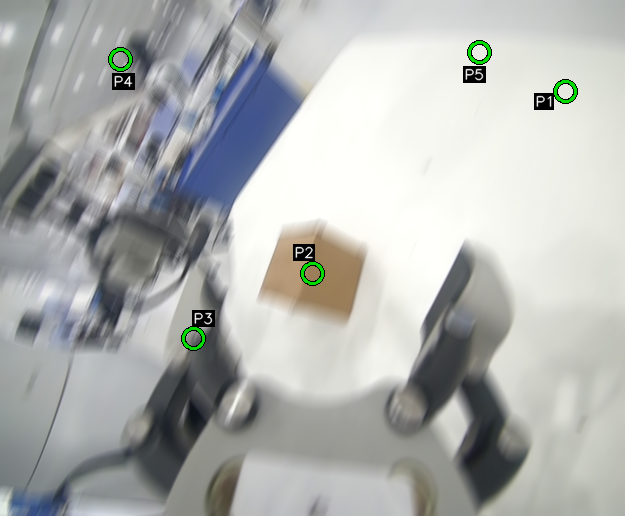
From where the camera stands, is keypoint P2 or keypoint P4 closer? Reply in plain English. Checking keypoint P2 against keypoint P4, the one with less depth is keypoint P2.
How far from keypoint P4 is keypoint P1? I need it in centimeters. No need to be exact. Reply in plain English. The 3D distance between keypoint P1 and keypoint P4 comes to 702 cm.
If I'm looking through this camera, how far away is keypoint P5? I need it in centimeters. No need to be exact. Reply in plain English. As far as I can tell, keypoint P5 is 28 cm from the camera.
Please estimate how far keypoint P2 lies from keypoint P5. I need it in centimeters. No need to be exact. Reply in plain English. Going straight from keypoint P2 to keypoint P5 covers 34 cm.
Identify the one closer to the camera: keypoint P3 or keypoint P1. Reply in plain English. Between keypoint P1 and keypoint P3, the nearer to the camera turns out to be keypoint P3.
